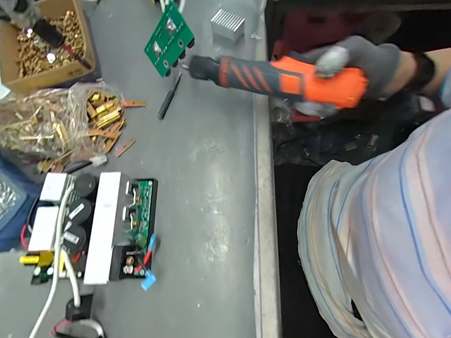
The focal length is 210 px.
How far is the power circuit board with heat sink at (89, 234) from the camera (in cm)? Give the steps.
Edges: (23, 231), (154, 231)
Real size across the view ≈ 16.4 cm
Size in pixels = 154 − 23 = 131 px
Distance from the camera = focal length × real size / size in pixels = 210 × 16.4 / 131 = 26.3 cm
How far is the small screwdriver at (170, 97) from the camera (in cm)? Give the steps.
Edges: (181, 71), (159, 119)
Real size across the view ≈ 8.7 cm
Size in pixels = √((181 − 159)² + (119 − 71)²) = 53 px
Distance from the camera = focal length × real size / size in pixels = 210 × 8.7 / 53 = 34.5 cm
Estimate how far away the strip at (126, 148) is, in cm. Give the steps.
Edges: (115, 155), (134, 138)
Real size across the view ≈ 4.1 cm
Size in pixels = √((134 − 115)² + (155 − 138)²) = 25 px
Distance from the camera = focal length × real size / size in pixels = 210 × 4.1 / 25 = 34.4 cm
